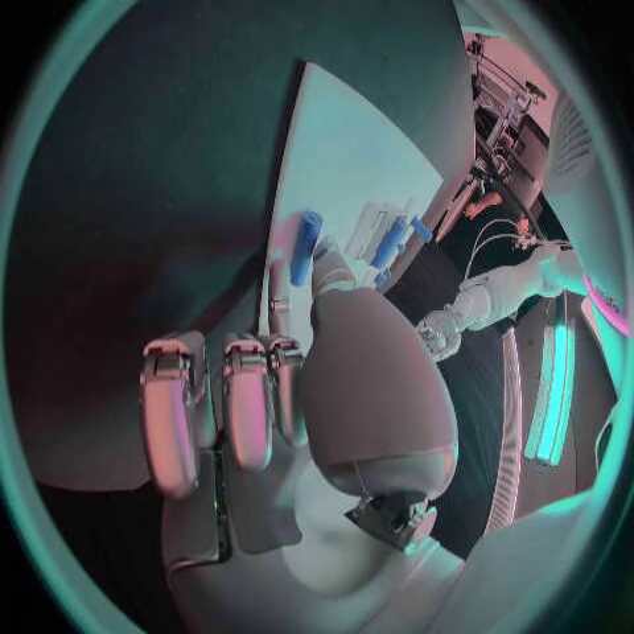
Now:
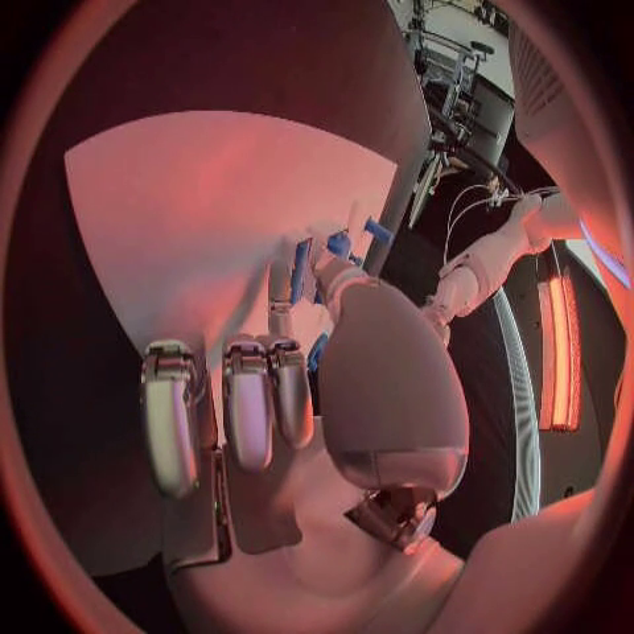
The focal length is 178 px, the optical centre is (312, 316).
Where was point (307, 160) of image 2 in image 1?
[397, 154]
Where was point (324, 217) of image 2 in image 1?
[392, 199]
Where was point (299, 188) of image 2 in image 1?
[388, 171]
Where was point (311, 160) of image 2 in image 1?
[399, 155]
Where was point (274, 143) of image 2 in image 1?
[387, 135]
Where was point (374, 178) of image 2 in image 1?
[426, 184]
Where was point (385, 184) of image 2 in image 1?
[431, 191]
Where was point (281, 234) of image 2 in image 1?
[370, 198]
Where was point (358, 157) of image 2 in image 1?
[422, 164]
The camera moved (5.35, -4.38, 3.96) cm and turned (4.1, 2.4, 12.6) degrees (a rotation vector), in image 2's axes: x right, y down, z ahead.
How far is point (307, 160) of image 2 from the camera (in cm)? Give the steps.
Match in image 1: (397, 154)
Lens distortion: too large to triangulate
Depth by eye ~ 10.9 cm
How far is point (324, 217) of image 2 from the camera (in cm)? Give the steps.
Match in image 1: (392, 199)
Lens distortion: too large to triangulate
Depth by eye ~ 16.2 cm
